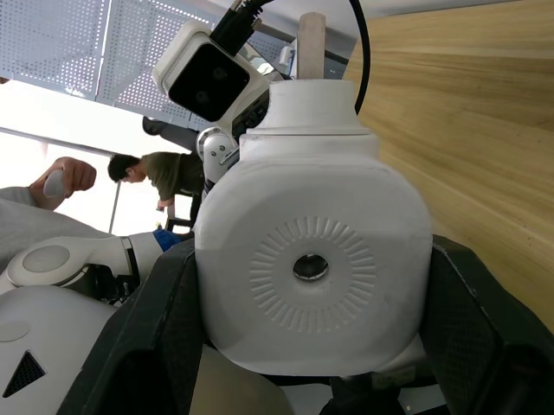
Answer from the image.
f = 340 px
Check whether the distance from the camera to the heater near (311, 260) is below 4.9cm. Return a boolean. false
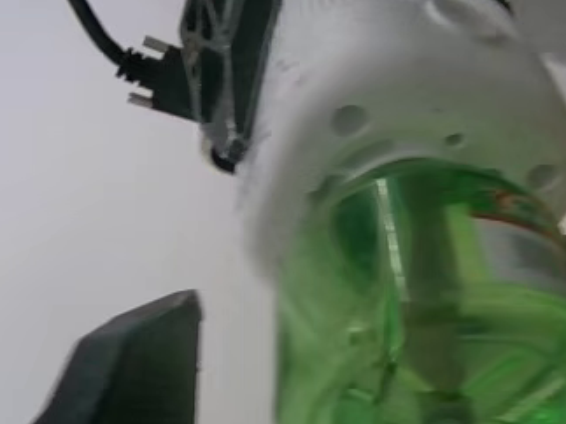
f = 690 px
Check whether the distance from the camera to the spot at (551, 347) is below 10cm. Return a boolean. true
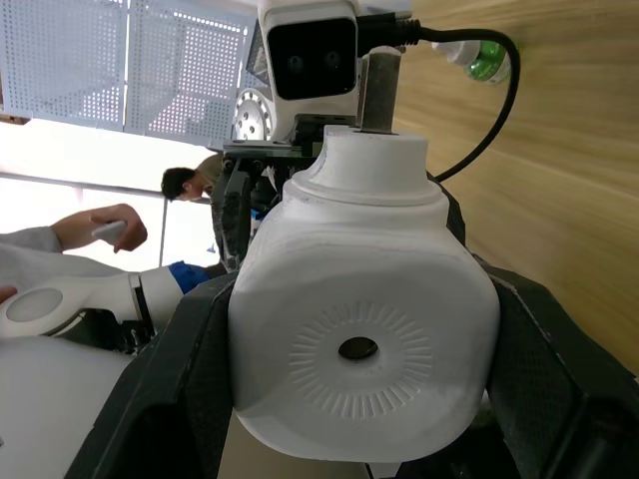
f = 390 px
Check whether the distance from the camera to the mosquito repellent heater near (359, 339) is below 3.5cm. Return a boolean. false
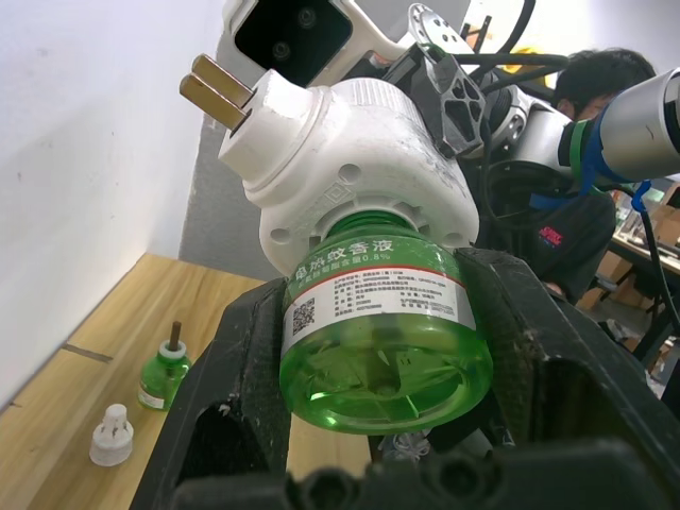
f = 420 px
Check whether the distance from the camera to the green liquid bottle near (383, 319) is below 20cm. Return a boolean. true
